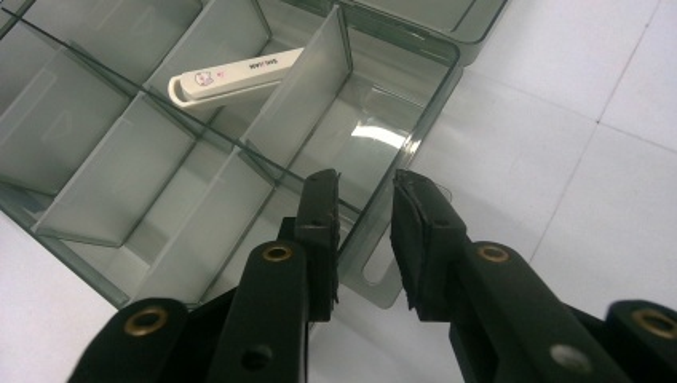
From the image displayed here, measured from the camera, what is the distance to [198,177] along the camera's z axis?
0.531 feet

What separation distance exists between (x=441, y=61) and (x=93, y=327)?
179mm

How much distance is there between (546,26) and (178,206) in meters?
0.19

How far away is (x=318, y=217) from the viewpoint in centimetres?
7.6

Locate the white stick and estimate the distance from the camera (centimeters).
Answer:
(235,75), 13.6 centimeters

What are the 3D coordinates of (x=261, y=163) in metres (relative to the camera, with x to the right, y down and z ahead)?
(-0.027, -0.010, 0.124)

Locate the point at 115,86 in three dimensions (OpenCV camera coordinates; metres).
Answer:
(-0.109, -0.051, 0.169)

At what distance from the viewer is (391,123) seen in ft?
0.51

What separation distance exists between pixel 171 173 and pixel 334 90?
0.09 m

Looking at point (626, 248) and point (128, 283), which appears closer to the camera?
point (626, 248)

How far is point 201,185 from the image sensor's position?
16.1 centimetres

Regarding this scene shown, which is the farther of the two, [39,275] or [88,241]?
[39,275]

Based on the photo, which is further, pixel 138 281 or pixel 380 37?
pixel 138 281

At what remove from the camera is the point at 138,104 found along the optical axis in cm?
12.9

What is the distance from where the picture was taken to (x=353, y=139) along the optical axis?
155mm

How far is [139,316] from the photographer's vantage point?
0.187 feet

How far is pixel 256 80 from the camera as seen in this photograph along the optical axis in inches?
5.49

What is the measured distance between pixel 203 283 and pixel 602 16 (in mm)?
209
